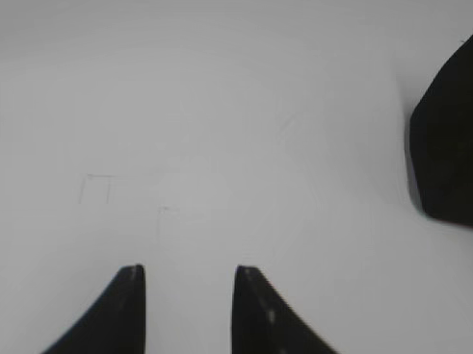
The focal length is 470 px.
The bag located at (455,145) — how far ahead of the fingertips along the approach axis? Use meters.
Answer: That'd be 0.201 meters.
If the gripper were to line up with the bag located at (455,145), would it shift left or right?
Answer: I'm going with right.
